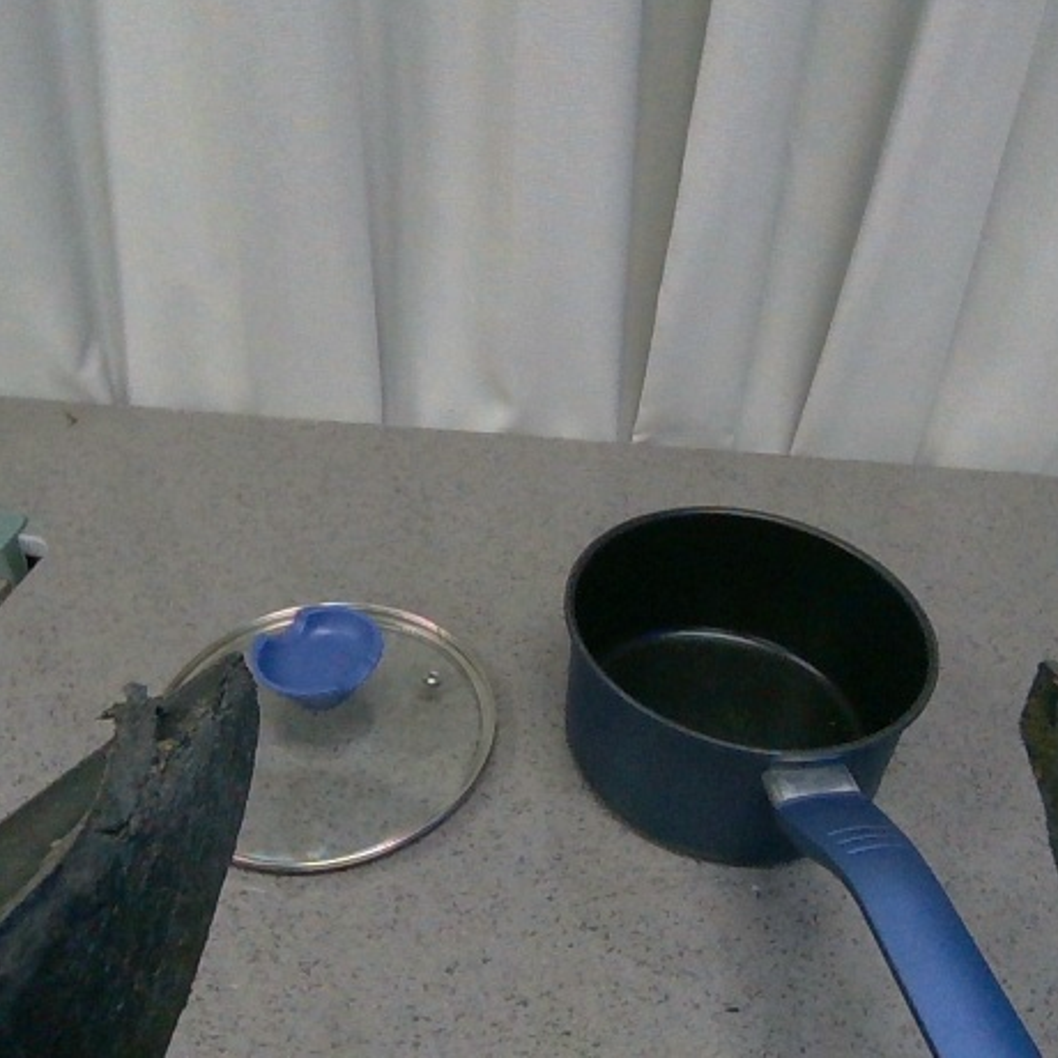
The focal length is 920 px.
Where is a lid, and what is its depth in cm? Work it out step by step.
Pixel: (357, 792)
Edges: (307, 609), (388, 851)
Span in the image = sqrt((388 - 307)**2 + (851 - 609)**2) = 255 px
Real span ~ 12.3 cm
Depth = focal length * real span / span in the image = 920 * 12.3 / 255 = 44.4 cm
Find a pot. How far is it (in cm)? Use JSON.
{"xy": [757, 665], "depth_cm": 50.9}
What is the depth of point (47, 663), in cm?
48.9
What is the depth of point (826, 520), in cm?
64.8
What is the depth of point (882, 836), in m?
0.312
